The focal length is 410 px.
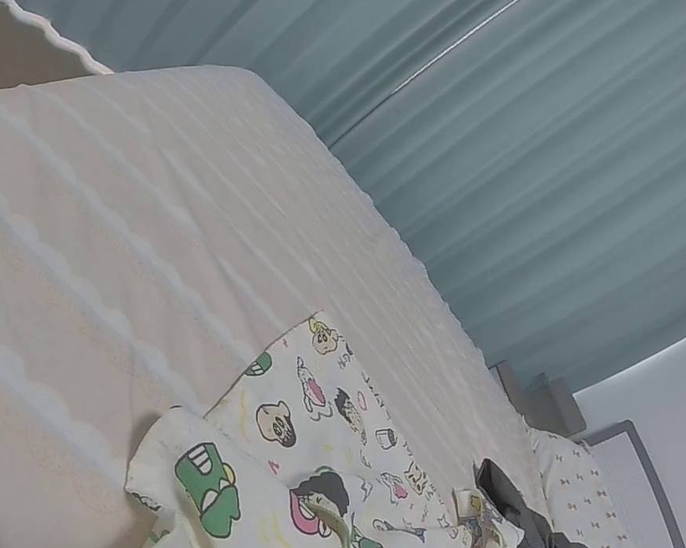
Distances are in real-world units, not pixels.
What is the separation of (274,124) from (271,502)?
33.13 inches

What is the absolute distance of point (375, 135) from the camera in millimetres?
1460

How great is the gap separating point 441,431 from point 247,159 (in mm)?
511

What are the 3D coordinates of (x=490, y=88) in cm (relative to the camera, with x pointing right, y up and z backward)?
(50.8, 62.3, -139.0)

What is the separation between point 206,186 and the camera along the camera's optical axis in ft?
1.431

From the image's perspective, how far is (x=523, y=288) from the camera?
173.7 cm

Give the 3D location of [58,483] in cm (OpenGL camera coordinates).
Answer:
(-12.0, -8.8, -13.1)

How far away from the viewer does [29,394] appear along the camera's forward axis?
0.145m

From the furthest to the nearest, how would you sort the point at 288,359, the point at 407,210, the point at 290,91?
the point at 407,210 > the point at 290,91 > the point at 288,359

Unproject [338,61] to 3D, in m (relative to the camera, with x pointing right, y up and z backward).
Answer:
(0.016, 0.700, -1.351)

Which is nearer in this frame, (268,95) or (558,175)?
(268,95)

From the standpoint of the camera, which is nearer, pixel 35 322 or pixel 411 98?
pixel 35 322

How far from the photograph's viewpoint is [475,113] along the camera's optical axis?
142.9 centimetres

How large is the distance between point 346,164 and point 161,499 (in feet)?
4.686

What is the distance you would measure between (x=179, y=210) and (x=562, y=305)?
5.902ft

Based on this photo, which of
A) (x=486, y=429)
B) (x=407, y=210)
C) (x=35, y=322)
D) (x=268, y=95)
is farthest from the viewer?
(x=407, y=210)

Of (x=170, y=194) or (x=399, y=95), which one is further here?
(x=399, y=95)

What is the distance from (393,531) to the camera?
0.317 meters

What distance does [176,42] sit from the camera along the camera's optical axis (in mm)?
1291

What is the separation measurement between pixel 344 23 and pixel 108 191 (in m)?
1.265

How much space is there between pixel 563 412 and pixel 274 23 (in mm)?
1972

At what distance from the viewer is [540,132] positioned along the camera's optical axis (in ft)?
4.762

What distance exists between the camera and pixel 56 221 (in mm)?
227
